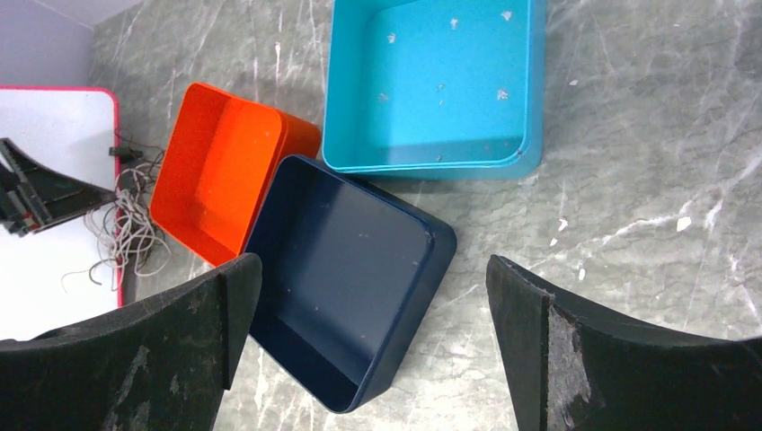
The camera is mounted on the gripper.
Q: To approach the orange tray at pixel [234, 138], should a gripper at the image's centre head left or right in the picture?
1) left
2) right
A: 1
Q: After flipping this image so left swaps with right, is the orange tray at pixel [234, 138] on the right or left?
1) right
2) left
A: 1
